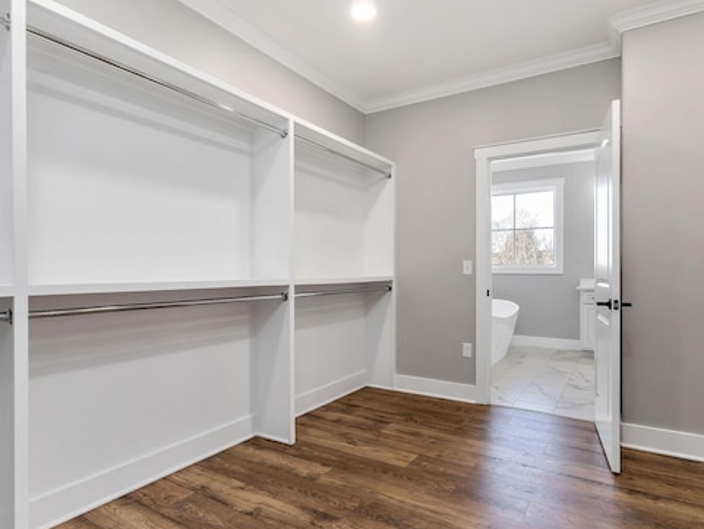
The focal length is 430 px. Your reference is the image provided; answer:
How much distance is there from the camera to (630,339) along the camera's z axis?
2506mm

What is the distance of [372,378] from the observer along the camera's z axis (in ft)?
12.6

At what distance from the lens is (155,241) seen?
219 centimetres

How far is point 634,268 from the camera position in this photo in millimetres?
2498

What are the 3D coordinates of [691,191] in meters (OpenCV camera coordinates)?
(1.91, -0.41, 2.34)

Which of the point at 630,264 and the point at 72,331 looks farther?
the point at 630,264

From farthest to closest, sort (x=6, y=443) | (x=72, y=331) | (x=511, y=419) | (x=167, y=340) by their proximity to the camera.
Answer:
(x=511, y=419) → (x=167, y=340) → (x=72, y=331) → (x=6, y=443)

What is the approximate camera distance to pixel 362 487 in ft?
6.70

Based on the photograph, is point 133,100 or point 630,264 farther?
point 630,264

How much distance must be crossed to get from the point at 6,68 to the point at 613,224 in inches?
102

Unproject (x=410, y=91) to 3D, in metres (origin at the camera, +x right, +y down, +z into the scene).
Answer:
(0.50, -1.44, 3.60)

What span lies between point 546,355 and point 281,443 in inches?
150

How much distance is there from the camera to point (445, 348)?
350 centimetres

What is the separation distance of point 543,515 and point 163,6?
9.85 ft

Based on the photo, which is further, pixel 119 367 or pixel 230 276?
pixel 230 276

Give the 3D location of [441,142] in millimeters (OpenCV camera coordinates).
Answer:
(742, -997, 3531)

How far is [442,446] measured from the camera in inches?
98.9

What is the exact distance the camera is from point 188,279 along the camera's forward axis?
235 cm

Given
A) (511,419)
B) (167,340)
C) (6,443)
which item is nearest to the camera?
(6,443)

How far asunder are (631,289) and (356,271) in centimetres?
205

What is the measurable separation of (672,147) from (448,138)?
1559 mm

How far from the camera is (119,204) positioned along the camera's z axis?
2.04 meters

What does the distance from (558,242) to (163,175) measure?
204 inches
